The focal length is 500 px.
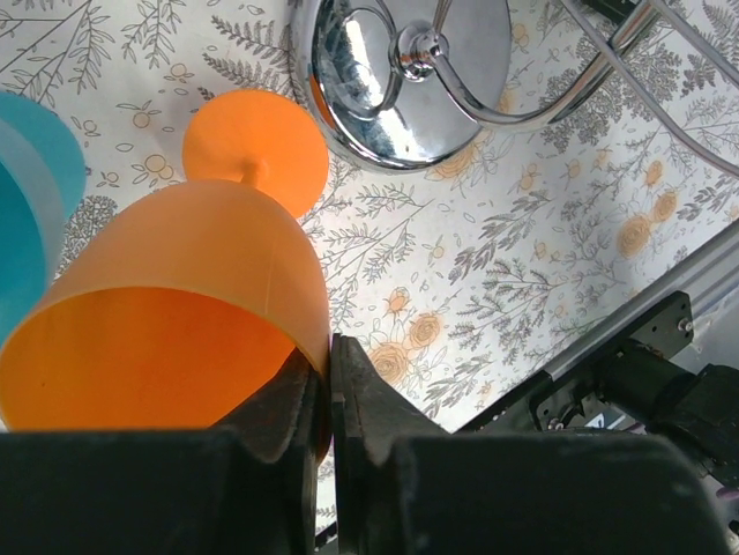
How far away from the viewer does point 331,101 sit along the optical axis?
29.0cm

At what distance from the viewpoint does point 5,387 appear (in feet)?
0.351

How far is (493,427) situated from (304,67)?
353 millimetres

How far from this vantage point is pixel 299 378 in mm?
102

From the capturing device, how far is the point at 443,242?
37.7cm

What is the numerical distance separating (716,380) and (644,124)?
0.705 feet

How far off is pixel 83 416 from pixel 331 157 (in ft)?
0.745

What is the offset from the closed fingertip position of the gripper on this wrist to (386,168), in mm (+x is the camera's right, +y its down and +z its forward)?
(22, -90, 172)

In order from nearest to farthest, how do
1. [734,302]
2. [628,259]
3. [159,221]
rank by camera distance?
[159,221] → [628,259] → [734,302]

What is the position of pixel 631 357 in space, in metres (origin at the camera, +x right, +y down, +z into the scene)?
(0.244, 0.075, 0.477)

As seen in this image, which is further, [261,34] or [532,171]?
[532,171]

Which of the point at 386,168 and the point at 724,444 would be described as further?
the point at 724,444

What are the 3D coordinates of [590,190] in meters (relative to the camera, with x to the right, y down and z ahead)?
(0.183, -0.072, 0.423)

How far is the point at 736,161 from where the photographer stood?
1.604 feet

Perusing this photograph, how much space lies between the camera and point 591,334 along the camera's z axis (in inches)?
19.14

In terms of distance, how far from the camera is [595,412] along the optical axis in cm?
50.8

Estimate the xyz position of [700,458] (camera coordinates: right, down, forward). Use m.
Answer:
(0.257, 0.141, 0.397)

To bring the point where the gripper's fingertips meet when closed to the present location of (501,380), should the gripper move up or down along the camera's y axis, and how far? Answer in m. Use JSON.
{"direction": "down", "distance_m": 0.073}

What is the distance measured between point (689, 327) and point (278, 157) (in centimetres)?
47.9

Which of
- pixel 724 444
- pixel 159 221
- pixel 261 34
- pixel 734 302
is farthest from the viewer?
pixel 734 302

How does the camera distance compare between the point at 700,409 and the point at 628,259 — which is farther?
the point at 628,259

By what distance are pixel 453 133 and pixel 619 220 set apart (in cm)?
20.9

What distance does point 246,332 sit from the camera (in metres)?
0.170

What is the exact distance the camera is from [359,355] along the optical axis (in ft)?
0.396

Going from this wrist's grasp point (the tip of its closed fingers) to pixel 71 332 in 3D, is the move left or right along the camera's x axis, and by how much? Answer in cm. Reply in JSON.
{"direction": "left", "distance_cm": 7.0}

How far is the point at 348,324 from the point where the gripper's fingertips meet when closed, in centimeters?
21.7

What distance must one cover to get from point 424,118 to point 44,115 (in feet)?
0.697
